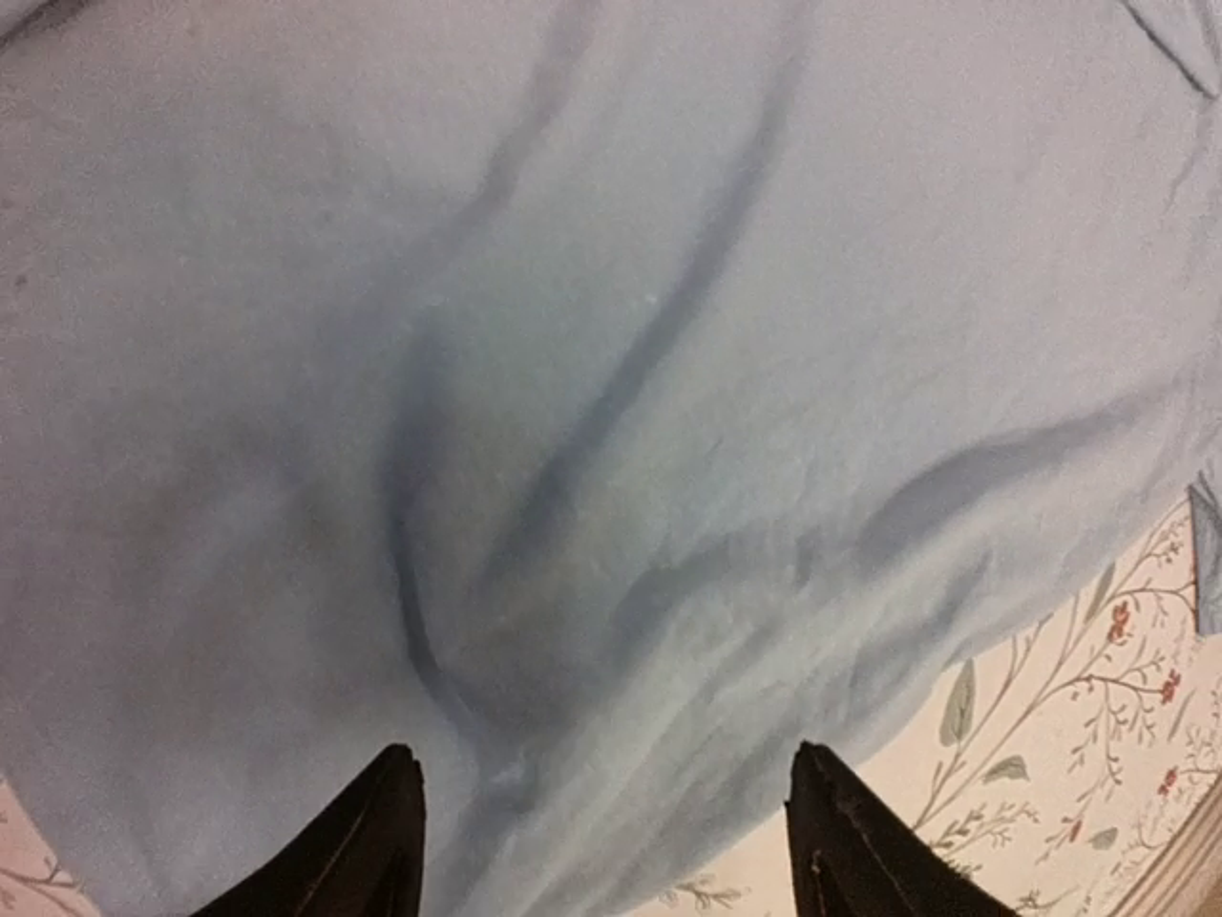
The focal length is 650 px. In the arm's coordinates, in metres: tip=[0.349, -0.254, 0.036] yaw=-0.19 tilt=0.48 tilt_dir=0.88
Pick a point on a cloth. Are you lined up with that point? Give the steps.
Cloth: pixel (562, 396)
Where the gripper would land: (560, 684)
Gap right in the picture ≈ 0.001 m
Gap up in the picture ≈ 0.061 m
Picture right, in the arm's axes = (cos(yaw), sin(yaw)) = (cos(-0.19), sin(-0.19)) = (0.982, -0.189)
Picture up, in the arm's axes = (-sin(yaw), cos(yaw)) = (0.189, 0.982)
Move = gap right * picture right + gap up * picture up = 0.001 * (0.982, -0.189) + 0.061 * (0.189, 0.982) = (0.013, 0.060) m
New position = tip + move = (0.349, -0.254) + (0.013, 0.060) = (0.362, -0.194) m
Distance to move = sqrt(0.013^2 + 0.060^2) = 0.061 m
Lined up (within 0.02 m)? 0.061 >= 0.02, so no
